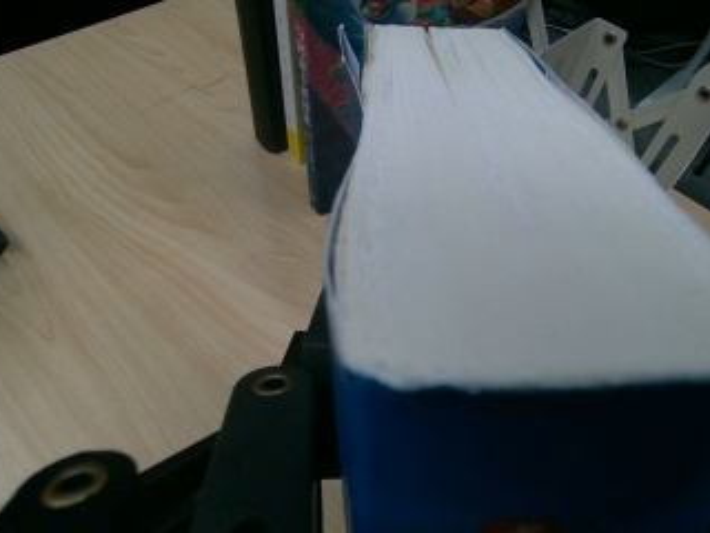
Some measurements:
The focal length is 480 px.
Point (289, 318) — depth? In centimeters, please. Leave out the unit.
35.0
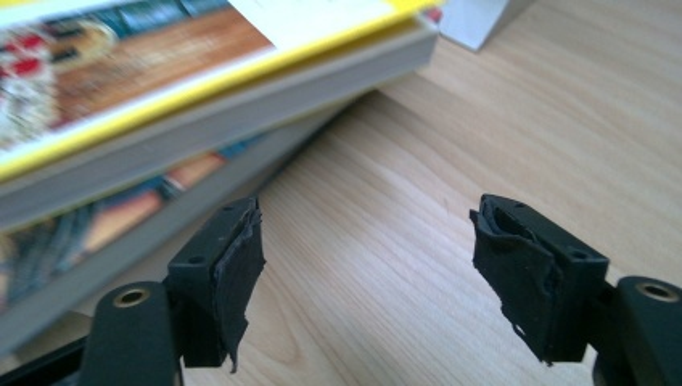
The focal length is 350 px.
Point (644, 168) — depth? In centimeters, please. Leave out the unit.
19.8
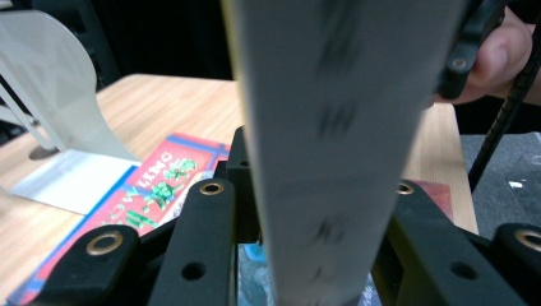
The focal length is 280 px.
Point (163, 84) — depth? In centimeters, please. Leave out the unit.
52.7
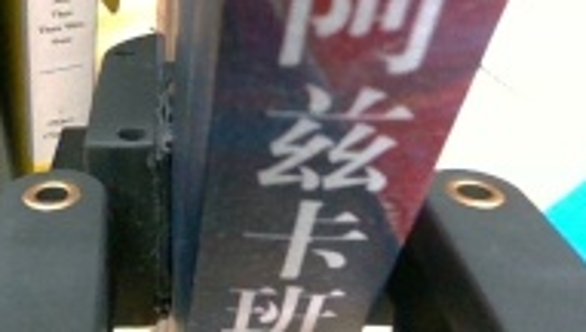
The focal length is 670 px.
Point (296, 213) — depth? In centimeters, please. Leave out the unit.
6.5
